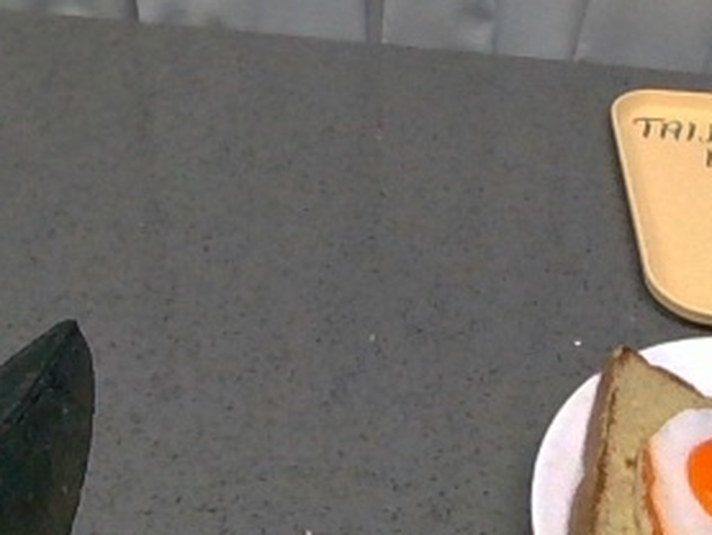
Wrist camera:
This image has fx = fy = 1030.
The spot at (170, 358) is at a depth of 490 millimetres.
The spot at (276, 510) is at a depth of 423 millimetres.
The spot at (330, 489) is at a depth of 432 millimetres.
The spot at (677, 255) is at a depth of 560 millimetres.
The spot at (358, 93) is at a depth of 695 millimetres.
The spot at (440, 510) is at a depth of 425 millimetres.
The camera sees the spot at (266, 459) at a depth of 445 millimetres.
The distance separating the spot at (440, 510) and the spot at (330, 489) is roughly 46 millimetres.
